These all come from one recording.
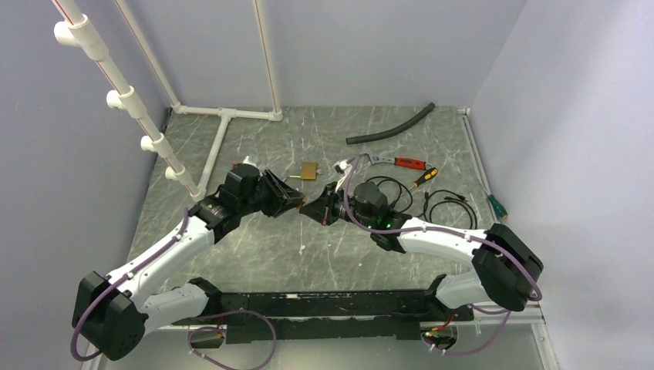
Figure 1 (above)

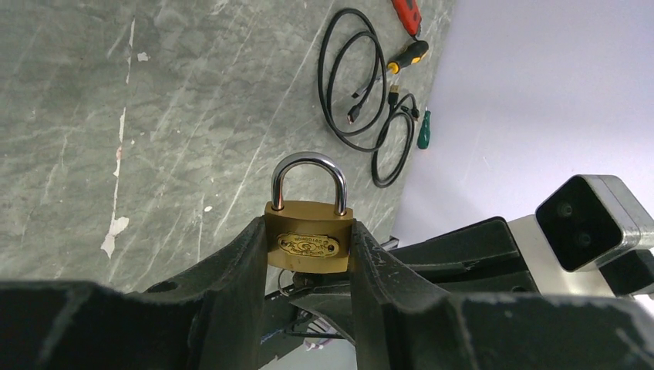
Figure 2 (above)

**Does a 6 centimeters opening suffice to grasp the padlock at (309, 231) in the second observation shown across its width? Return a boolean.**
true

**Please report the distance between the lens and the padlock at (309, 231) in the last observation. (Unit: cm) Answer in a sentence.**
The padlock at (309, 231) in the last observation is at a depth of 13.5 centimeters.

